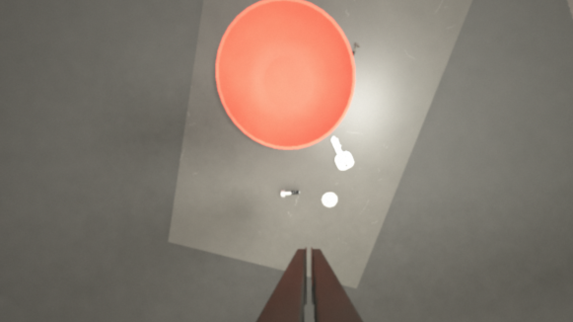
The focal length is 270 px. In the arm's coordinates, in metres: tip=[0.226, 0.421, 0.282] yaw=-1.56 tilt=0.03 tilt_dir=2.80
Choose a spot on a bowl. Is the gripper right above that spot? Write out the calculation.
Bowl: pixel (285, 73)
Where the gripper would land: (310, 164)
Error right in the picture: about -0.030 m
Error up in the picture: about 0.114 m
Picture right, in the arm's axes = (cos(yaw), sin(yaw)) = (cos(-1.56), sin(-1.56)) = (0.011, -1.000)
Picture up, in the arm's axes = (-sin(yaw), cos(yaw)) = (1.000, 0.011)
Move = error right * picture right + error up * picture up = -0.030 * (0.011, -1.000) + 0.114 * (1.000, 0.011) = (0.114, 0.031) m
Goal = tip + move = (0.226, 0.421) + (0.114, 0.031) = (0.340, 0.452) m
Length of the move = sqrt(0.114^2 + 0.031^2) = 0.118 m
Lined up (within 0.02 m)? 0.118 >= 0.02, so no
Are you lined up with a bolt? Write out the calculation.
Bolt: pixel (288, 193)
Where the gripper would land: (310, 164)
Error right in the picture: about -0.030 m
Error up in the picture: about -0.040 m
Picture right, in the arm's axes = (cos(yaw), sin(yaw)) = (cos(-1.56), sin(-1.56)) = (0.011, -1.000)
Picture up, in the arm's axes = (-sin(yaw), cos(yaw)) = (1.000, 0.011)
Move = error right * picture right + error up * picture up = -0.030 * (0.011, -1.000) + (-0.040) * (1.000, 0.011) = (-0.040, 0.030) m
Goal = tip + move = (0.226, 0.421) + (-0.040, 0.030) = (0.186, 0.451) m
Length of the move = sqrt((-0.040)^2 + 0.030^2) = 0.050 m
Lined up (within 0.02 m)? 0.050 >= 0.02, so no
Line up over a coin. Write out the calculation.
Coin: pixel (329, 199)
Where the gripper would land: (310, 164)
Error right in the picture: about 0.028 m
Error up in the picture: about -0.050 m
Picture right, in the arm's axes = (cos(yaw), sin(yaw)) = (cos(-1.56), sin(-1.56)) = (0.011, -1.000)
Picture up, in the arm's axes = (-sin(yaw), cos(yaw)) = (1.000, 0.011)
Move = error right * picture right + error up * picture up = 0.028 * (0.011, -1.000) + (-0.050) * (1.000, 0.011) = (-0.050, -0.029) m
Goal = tip + move = (0.226, 0.421) + (-0.050, -0.029) = (0.176, 0.392) m
Length of the move = sqrt((-0.050)^2 + (-0.029)^2) = 0.058 m
Lined up to begin with (within 0.02 m)? 0.058 >= 0.02, so no
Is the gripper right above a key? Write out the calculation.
Key: pixel (341, 156)
Where the gripper would land: (310, 164)
Error right in the picture: about 0.043 m
Error up in the picture: about 0.011 m
Picture right, in the arm's axes = (cos(yaw), sin(yaw)) = (cos(-1.56), sin(-1.56)) = (0.011, -1.000)
Picture up, in the arm's axes = (-sin(yaw), cos(yaw)) = (1.000, 0.011)
Move = error right * picture right + error up * picture up = 0.043 * (0.011, -1.000) + 0.011 * (1.000, 0.011) = (0.011, -0.043) m
Goal = tip + move = (0.226, 0.421) + (0.011, -0.043) = (0.237, 0.378) m
Length of the move = sqrt(0.011^2 + (-0.043)^2) = 0.044 m
Lined up (within 0.02 m)? 0.044 >= 0.02, so no
